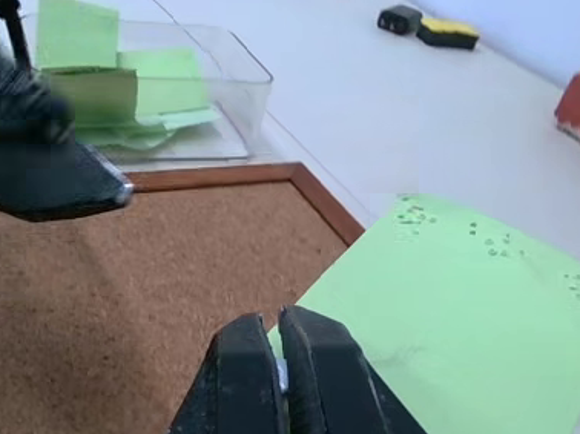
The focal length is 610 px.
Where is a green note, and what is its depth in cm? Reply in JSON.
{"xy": [490, 328], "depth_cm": 12.8}
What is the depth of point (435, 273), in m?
0.140
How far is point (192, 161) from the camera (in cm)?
37.4
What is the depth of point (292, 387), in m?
0.078
